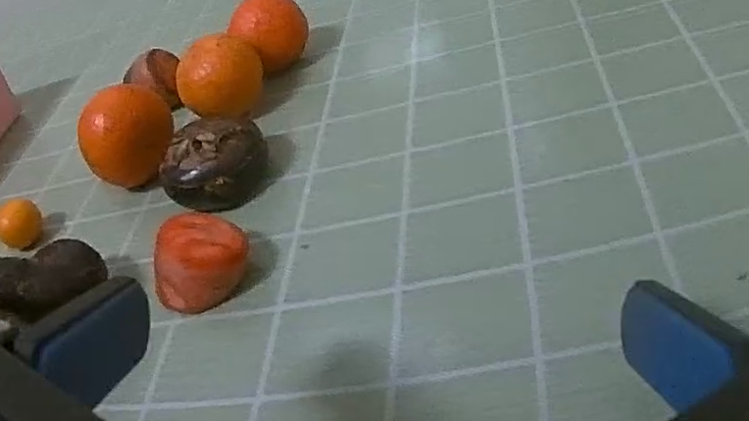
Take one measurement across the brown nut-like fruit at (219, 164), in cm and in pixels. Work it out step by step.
True span ≈ 3.9 cm
Opposite edges: (162, 164), (267, 164)
Span in the image = 267 - 162 = 105 px
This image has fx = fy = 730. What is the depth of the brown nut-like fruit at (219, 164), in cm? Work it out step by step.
Distance = focal length * true span / span in the image = 730 * 3.9 / 105 = 27.1 cm
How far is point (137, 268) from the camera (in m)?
0.25
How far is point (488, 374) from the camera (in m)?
0.17
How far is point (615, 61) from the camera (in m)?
0.27
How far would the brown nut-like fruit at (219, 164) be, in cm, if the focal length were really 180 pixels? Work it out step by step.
Distance = focal length * true span / span in the image = 180 * 3.9 / 105 = 6.7 cm
